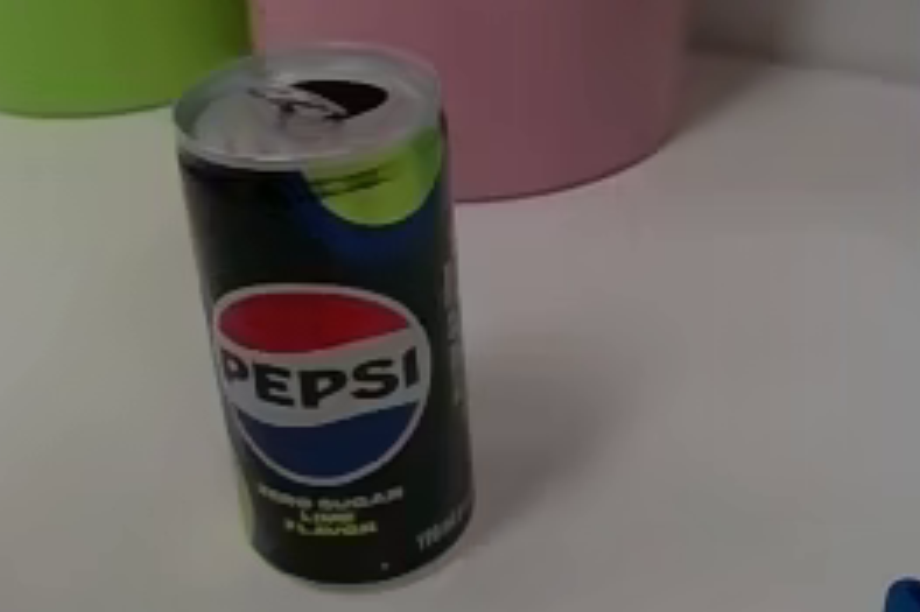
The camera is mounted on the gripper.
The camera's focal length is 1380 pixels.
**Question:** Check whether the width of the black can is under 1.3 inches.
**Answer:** No.

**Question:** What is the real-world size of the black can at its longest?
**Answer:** 4.4 inches.

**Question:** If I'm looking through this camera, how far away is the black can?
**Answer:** 9.7 inches.

